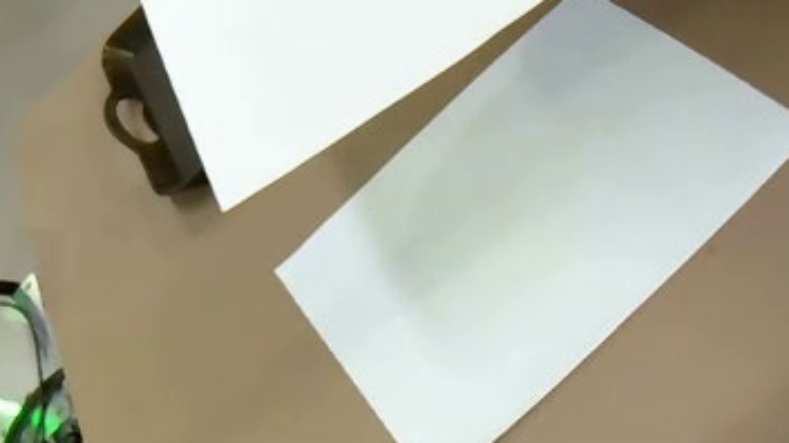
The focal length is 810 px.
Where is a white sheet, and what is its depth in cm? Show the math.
Pixel: (604, 146)
Edge pixels: (357, 384), (700, 56)
Size in pixels = √((700 − 357)² + (384 − 56)²) = 475 px
True size ≈ 29.3 cm
Distance from the camera = focal length × true size ÷ size in pixels = 810 × 29.3 ÷ 475 = 50.0 cm
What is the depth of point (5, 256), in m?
2.375
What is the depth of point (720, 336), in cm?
39.7
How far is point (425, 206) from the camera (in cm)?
51.5
